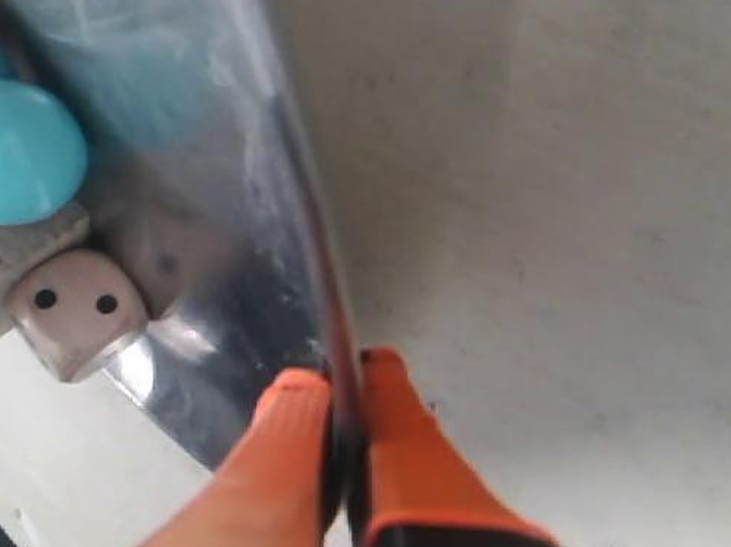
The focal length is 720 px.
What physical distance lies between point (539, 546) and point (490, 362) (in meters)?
0.089

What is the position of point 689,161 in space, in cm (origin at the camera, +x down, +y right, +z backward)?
(-1.8, 5.0, -11.4)

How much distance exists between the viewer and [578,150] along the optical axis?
4.94 inches

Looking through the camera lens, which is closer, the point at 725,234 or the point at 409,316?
the point at 725,234

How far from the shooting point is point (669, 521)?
0.146 m

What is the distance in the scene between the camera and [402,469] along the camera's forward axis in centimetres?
8.4

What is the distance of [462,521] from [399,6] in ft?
0.323

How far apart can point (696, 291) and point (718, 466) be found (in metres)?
0.034

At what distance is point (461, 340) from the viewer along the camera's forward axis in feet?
0.533

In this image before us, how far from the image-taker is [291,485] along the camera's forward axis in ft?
0.261

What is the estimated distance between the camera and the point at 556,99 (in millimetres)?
124

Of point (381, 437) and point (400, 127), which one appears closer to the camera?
point (381, 437)

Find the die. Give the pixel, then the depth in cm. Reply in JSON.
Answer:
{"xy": [77, 309], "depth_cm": 18.9}

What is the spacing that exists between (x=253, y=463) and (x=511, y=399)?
8.8 cm

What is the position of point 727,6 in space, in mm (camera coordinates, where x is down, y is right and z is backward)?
(-38, 51, -102)

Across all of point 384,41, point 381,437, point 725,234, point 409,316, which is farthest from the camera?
point 409,316

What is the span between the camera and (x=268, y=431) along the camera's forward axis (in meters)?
0.091

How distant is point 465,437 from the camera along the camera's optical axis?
0.175 m
